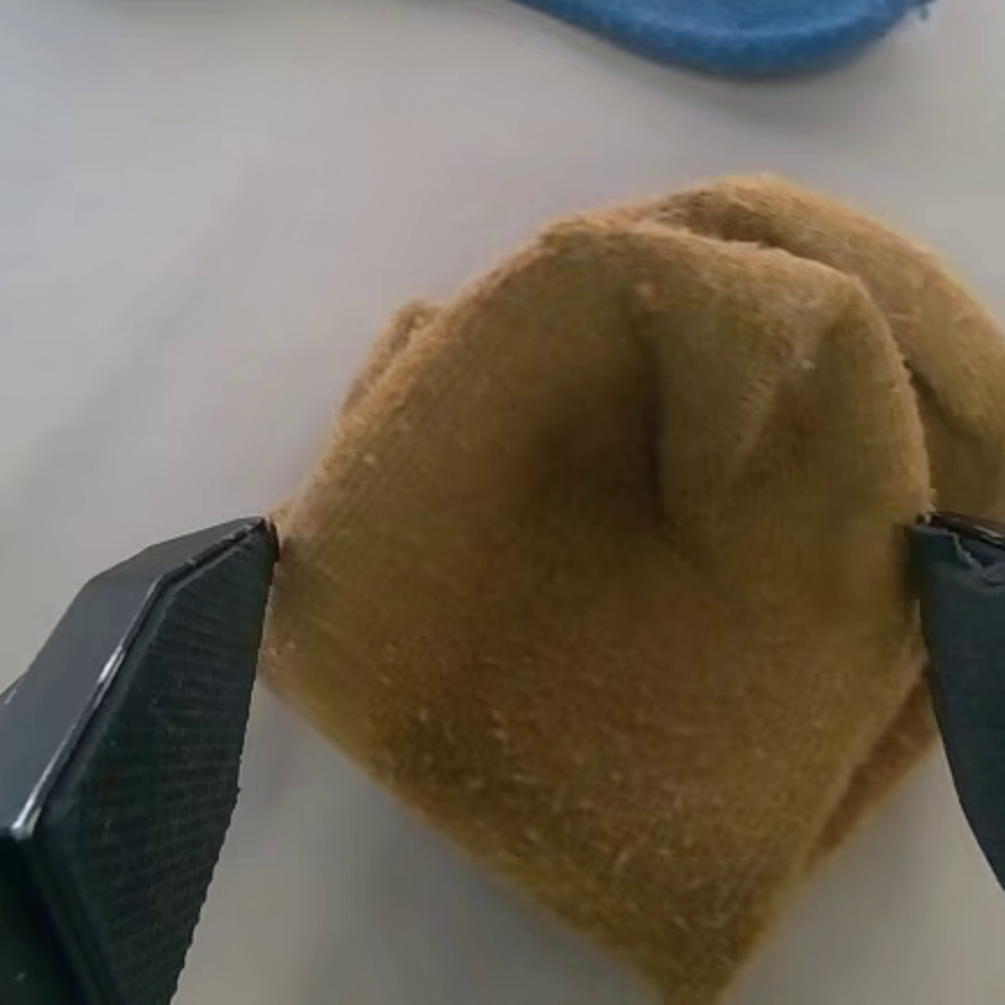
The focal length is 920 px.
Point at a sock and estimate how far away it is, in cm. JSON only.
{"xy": [595, 607], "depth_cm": 9.9}
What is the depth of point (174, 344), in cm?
15.4
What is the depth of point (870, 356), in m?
0.091
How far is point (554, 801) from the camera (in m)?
0.092
